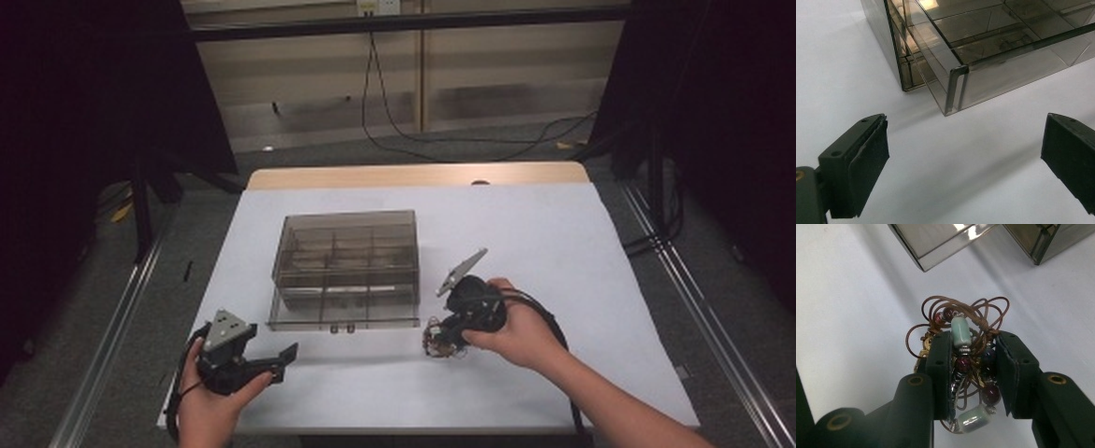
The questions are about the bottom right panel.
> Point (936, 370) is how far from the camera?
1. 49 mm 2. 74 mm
2
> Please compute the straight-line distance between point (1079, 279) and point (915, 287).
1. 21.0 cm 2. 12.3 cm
2
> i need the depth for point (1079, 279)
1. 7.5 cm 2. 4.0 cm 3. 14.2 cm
3
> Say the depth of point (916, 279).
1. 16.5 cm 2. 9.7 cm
1
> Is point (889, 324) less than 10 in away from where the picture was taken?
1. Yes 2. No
1
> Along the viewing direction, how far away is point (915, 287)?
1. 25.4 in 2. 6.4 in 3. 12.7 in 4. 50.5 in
2
